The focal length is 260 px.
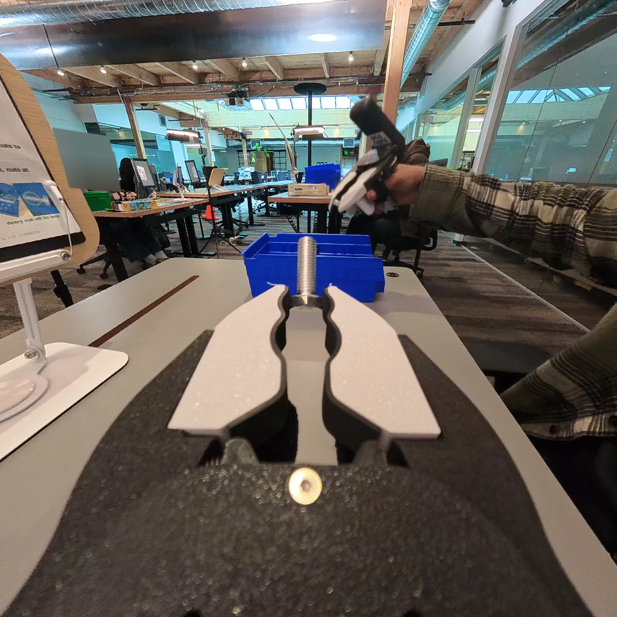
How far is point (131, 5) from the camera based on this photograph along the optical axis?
2945 millimetres

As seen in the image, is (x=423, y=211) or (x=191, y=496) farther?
(x=423, y=211)

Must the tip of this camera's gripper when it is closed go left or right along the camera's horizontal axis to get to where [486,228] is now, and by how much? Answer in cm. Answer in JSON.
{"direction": "right", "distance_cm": 31.1}

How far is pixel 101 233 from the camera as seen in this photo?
218.4 cm

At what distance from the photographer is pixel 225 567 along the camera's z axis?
0.131 ft

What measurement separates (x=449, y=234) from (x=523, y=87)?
2157 mm

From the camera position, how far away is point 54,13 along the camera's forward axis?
311.4cm

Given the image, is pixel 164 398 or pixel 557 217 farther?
pixel 557 217

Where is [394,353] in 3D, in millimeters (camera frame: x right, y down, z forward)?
(29, 15, 86)

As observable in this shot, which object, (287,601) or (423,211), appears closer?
(287,601)

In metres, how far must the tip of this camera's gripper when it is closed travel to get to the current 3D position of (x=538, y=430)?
0.428

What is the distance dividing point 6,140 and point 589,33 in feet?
12.092

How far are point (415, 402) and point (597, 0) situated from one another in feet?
12.316

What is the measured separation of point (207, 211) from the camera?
14.695 ft

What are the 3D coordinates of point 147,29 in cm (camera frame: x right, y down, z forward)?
(-213.0, -369.2, 342.8)

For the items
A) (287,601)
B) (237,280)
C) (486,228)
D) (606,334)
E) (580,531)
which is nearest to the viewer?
(287,601)

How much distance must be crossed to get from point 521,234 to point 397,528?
1.758 ft

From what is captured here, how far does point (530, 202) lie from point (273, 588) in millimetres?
557

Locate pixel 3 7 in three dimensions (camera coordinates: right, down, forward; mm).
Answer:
(-3655, -3601, 3097)

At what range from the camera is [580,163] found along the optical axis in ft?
6.885

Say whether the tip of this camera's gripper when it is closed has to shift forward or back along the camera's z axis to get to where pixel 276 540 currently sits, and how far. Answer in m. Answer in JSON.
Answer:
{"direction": "back", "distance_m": 0.101}

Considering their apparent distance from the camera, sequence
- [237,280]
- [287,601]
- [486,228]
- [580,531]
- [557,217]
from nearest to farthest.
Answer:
[287,601] → [580,531] → [557,217] → [486,228] → [237,280]

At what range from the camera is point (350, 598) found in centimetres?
3.8

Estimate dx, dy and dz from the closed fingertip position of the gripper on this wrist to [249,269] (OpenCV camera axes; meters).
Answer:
(-0.120, -0.070, 0.391)

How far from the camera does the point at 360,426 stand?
67 mm

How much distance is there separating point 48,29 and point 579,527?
647.7 centimetres

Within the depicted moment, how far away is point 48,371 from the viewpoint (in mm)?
353
